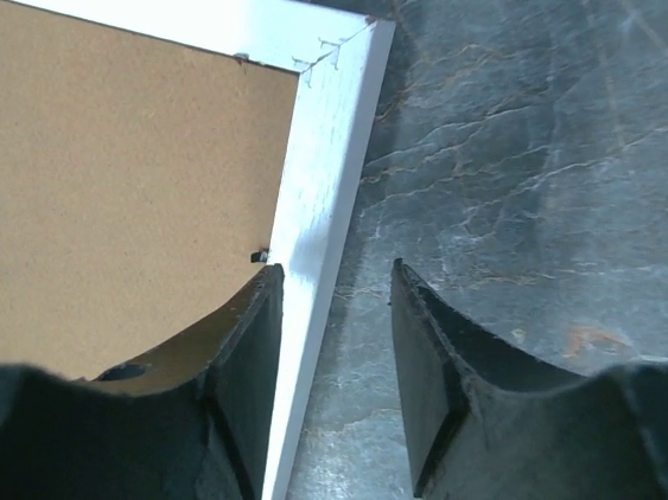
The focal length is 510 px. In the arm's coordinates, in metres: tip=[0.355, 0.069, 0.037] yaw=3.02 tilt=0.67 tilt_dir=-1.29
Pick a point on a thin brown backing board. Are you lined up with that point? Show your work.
Thin brown backing board: at (62, 145)
Where the gripper would land, going straight down: (363, 242)
Error right in the picture: about -0.118 m
Error up in the picture: about 0.030 m
Picture right, in the arm's axes = (cos(yaw), sin(yaw)) = (cos(3.02), sin(3.02)) = (-0.993, 0.121)
Picture up, in the arm's axes = (-sin(yaw), cos(yaw)) = (-0.121, -0.993)
Move = error right * picture right + error up * picture up = -0.118 * (-0.993, 0.121) + 0.030 * (-0.121, -0.993) = (0.114, -0.044) m
New position = tip + move = (0.355, 0.069) + (0.114, -0.044) = (0.469, 0.025) m
Distance to move = sqrt(0.114^2 + (-0.044)^2) = 0.122 m
Lined up (within 0.02 m)? 0.122 >= 0.02, so no
